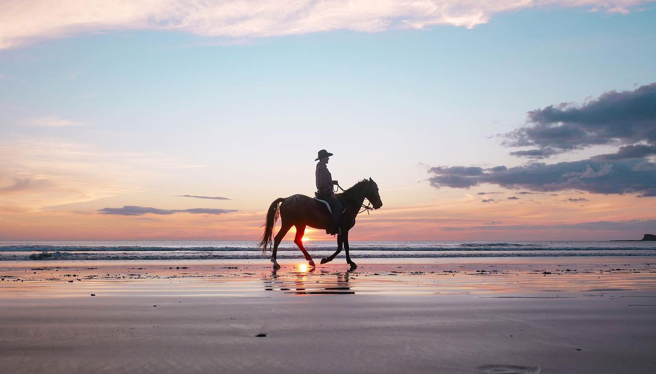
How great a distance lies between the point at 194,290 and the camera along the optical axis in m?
7.29

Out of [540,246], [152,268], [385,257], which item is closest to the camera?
[152,268]

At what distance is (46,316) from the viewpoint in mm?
4746

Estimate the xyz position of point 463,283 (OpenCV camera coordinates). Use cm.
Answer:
(245, 175, 877)

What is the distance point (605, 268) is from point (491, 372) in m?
13.8

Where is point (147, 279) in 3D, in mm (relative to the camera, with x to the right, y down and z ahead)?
(-3588, 1837, 9625)

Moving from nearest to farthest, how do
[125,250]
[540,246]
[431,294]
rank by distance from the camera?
1. [431,294]
2. [125,250]
3. [540,246]

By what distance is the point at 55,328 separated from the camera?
4078 mm

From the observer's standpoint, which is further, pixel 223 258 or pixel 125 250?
pixel 125 250

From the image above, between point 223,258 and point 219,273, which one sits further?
point 223,258

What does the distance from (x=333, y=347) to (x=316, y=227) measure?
11.8 meters

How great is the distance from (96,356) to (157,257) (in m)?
20.7

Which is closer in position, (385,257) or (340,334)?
(340,334)

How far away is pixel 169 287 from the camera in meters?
7.79

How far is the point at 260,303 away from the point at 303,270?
7.36 meters

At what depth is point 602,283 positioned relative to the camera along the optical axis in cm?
879

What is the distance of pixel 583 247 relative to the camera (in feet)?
167

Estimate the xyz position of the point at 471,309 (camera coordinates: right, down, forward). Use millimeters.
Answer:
(1566, 1337, 5297)

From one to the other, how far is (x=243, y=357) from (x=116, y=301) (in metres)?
3.52

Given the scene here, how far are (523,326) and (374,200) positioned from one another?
39.0 ft

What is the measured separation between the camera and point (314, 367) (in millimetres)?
2885

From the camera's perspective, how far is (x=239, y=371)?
9.12 feet

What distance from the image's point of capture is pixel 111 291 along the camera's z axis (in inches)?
282
